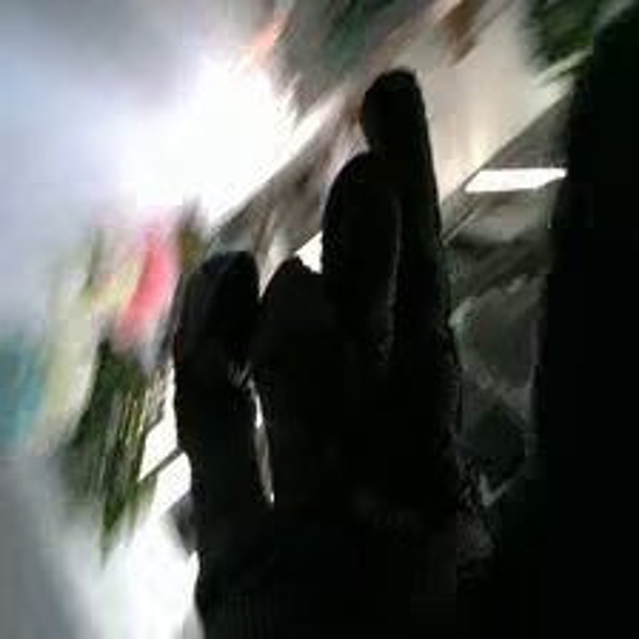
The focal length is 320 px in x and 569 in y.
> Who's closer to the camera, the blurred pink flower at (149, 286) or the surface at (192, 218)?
The blurred pink flower at (149, 286), I think.
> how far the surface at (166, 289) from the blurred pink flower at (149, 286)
12 mm or so.
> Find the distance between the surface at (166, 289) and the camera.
Somewhere near 249 mm.
